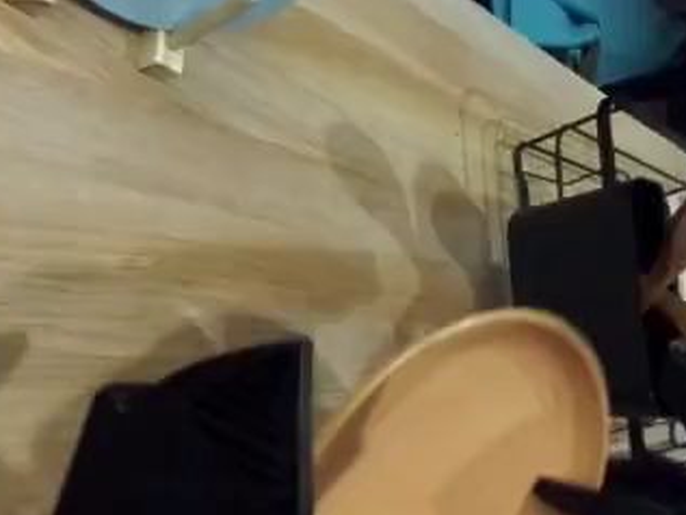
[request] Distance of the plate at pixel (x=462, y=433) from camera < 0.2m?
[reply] no
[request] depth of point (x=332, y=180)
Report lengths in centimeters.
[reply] Around 47.5cm.
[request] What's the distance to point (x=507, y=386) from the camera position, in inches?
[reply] It's 12.4in away.
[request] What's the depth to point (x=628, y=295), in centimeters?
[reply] Point (x=628, y=295) sits about 49.1cm away.
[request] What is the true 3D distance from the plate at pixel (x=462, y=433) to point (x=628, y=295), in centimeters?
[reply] About 22.5cm apart.
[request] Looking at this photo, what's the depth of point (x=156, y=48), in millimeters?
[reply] It's about 366mm away.
